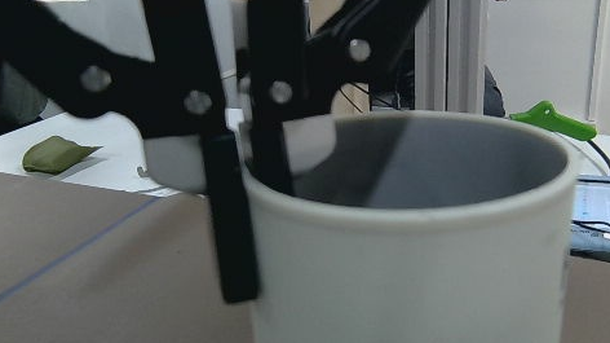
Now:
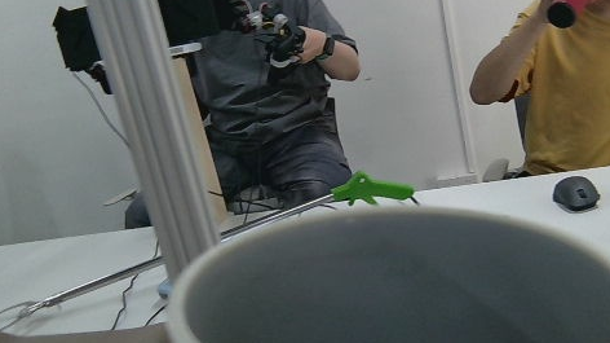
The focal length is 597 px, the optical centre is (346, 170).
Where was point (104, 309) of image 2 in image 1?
hidden
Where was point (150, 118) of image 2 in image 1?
[453, 4]
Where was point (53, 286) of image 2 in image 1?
hidden
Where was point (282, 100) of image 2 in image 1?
hidden
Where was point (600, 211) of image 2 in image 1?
out of view
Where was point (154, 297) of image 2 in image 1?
hidden
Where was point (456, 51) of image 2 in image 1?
out of view
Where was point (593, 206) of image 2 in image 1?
out of view
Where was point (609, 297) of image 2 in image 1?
on the gripper
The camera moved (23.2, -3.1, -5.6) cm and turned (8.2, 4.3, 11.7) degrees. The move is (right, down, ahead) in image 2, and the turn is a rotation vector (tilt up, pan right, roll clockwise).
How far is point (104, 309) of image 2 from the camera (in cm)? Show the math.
In image 1: hidden, so can't triangulate
Depth ~ 106.6 cm
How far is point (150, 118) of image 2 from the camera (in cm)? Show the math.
In image 1: (453, 4)
Lens distortion: small
Without the rotation = (453, 4) rotated by (-8.2, -4.3, -11.7) degrees = (379, 81)
Parallax in x = 379 - 150 = 229 px
Pixels from centre = 379 - 346 = 33 px
Depth = (focal length * move right - pixels from centre * move ahead) / parallax = (597 * 23.2 - 33 * (-5.6)) / 229 = (13850.4 - (-184.8)) / 229 = 14035.2 / 229 = 61.3 cm
